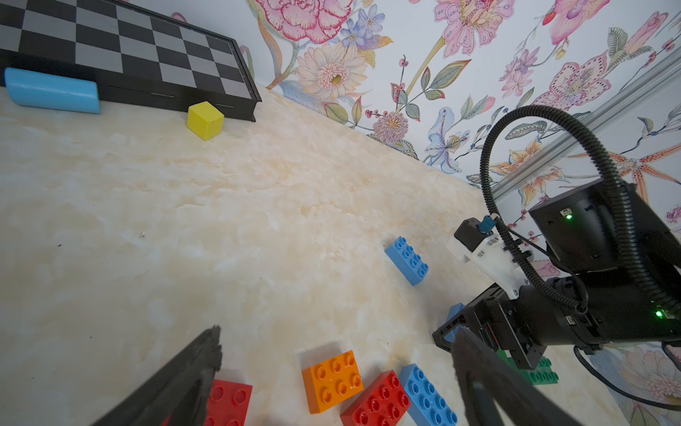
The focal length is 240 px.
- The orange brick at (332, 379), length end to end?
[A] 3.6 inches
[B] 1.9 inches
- [B]
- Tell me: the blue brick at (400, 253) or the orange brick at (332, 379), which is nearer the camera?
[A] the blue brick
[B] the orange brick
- [B]
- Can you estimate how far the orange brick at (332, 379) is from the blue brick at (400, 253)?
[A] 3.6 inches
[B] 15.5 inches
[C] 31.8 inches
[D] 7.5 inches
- [D]
